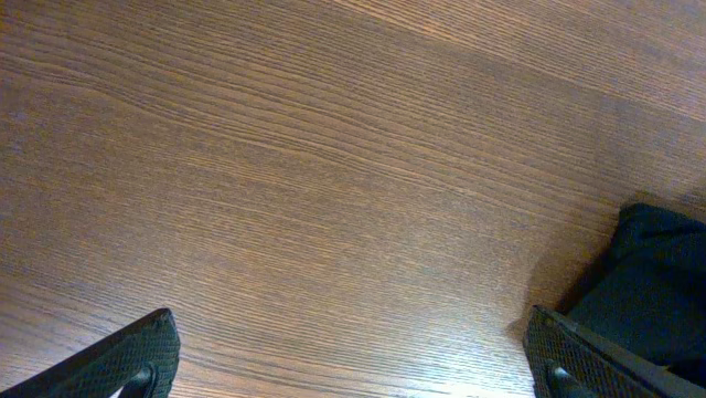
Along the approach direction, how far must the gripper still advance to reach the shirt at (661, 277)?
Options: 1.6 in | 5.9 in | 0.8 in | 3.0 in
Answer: 5.9 in
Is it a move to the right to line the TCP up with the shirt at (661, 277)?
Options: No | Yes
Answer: Yes
